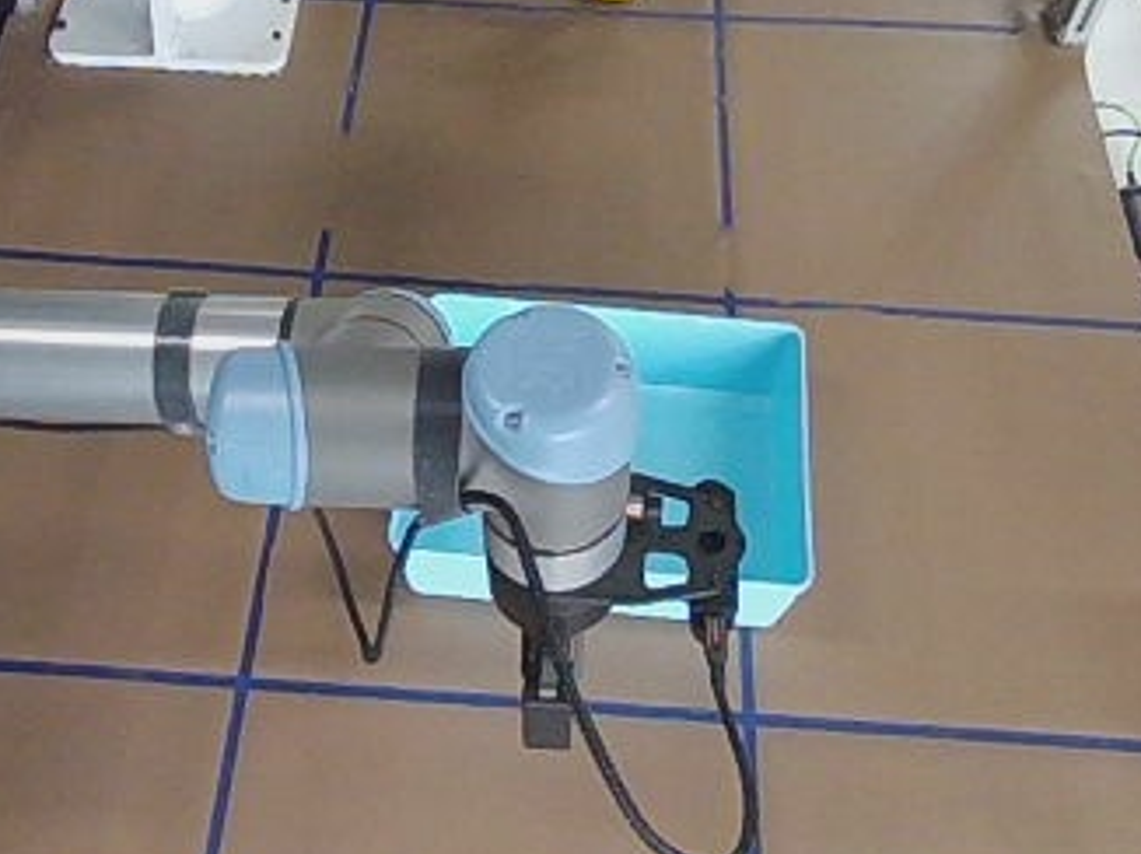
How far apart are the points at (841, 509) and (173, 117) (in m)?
0.787
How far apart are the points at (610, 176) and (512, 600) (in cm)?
72.1
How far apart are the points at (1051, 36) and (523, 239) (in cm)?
65.9
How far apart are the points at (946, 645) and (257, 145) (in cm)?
81.8
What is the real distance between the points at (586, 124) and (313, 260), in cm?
33.2
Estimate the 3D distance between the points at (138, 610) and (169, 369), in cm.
42.7
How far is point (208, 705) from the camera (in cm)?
101.2
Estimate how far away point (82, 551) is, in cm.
108.7
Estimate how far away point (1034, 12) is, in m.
1.464
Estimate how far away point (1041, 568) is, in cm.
108.1
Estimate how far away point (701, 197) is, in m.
1.312
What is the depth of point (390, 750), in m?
0.992
